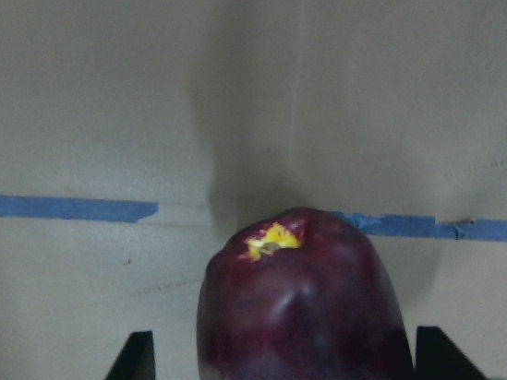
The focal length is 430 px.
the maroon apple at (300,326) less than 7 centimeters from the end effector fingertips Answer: Yep.
